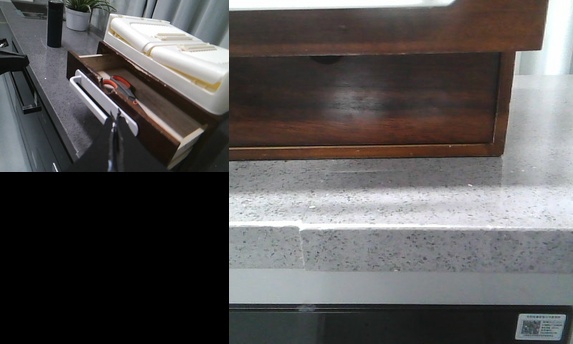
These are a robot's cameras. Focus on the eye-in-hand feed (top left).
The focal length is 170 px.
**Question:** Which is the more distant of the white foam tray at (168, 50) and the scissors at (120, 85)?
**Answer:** scissors

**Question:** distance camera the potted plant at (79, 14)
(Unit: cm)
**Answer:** 118

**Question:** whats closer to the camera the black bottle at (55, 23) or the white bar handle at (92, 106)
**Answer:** white bar handle

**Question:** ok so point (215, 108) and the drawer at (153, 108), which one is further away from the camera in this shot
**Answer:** drawer at (153, 108)

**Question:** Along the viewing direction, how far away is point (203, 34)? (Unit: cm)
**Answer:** 80

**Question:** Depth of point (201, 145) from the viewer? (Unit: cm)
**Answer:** 28

